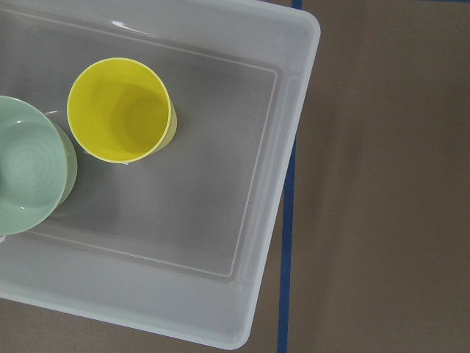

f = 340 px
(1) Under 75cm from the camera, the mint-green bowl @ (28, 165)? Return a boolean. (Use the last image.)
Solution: True
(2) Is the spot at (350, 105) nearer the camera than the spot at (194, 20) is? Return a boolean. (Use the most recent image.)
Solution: False
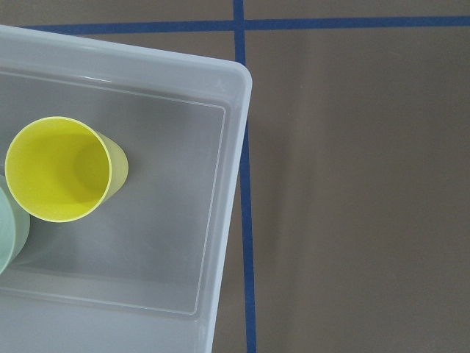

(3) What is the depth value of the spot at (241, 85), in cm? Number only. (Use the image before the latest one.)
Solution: 33.2
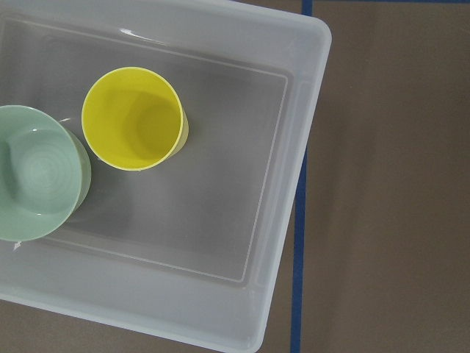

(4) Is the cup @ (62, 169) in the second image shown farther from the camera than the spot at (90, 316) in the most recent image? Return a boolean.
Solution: True
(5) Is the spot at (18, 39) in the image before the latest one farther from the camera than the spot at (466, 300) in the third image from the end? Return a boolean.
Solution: False
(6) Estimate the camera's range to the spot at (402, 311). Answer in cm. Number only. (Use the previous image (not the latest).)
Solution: 34.8
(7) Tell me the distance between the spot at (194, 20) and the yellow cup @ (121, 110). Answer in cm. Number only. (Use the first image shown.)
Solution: 10.8
